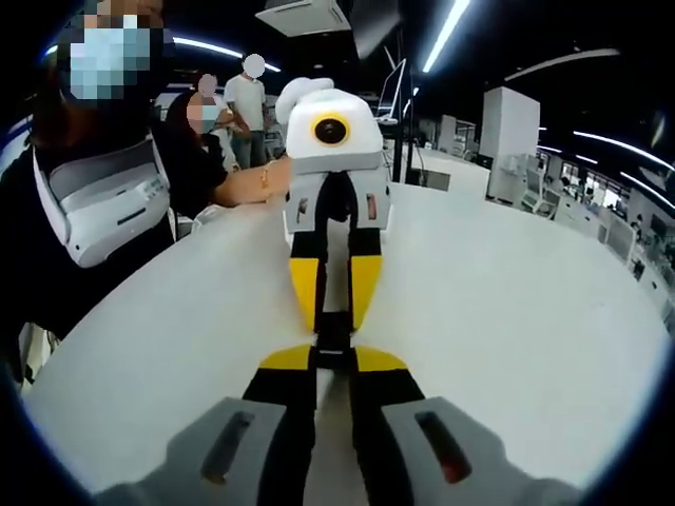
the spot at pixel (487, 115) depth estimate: 3354 millimeters
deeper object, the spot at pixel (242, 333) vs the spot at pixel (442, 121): the spot at pixel (442, 121)
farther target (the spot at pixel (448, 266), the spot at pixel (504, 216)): the spot at pixel (504, 216)
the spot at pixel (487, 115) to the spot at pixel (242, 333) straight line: 5582 millimeters
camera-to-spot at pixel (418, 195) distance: 479 millimeters
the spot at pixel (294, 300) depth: 177 millimeters
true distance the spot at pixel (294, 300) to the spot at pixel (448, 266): 171 millimeters
